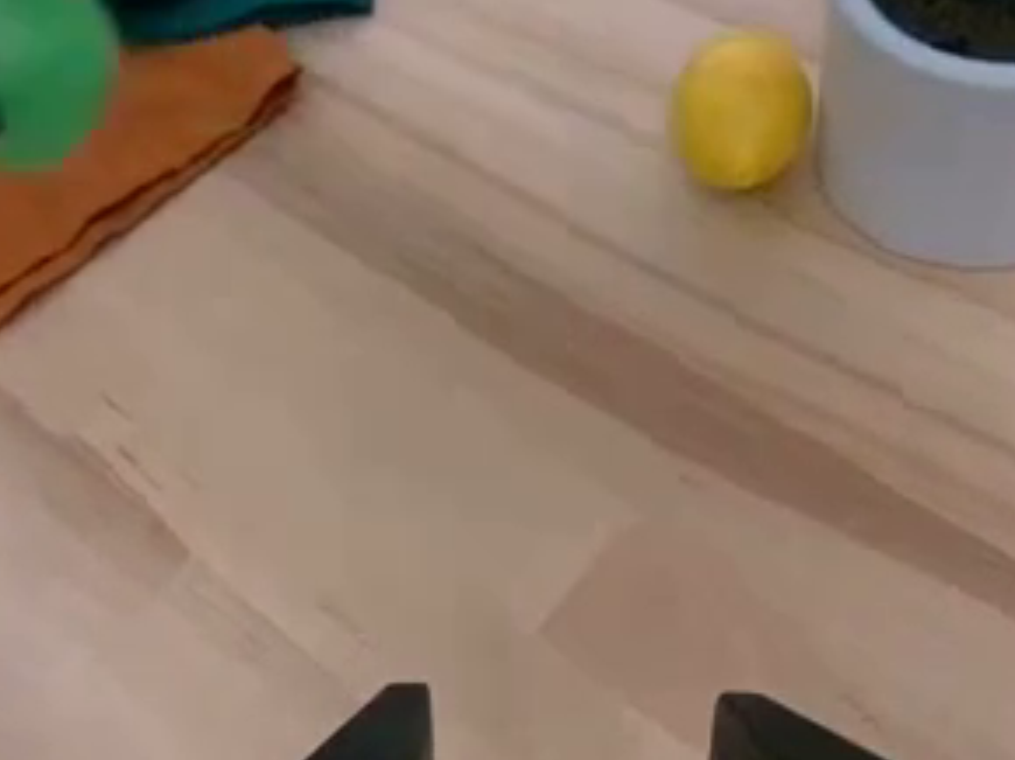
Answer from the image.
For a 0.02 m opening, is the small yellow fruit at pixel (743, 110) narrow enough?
Nope

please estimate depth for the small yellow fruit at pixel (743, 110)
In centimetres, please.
33.3 cm

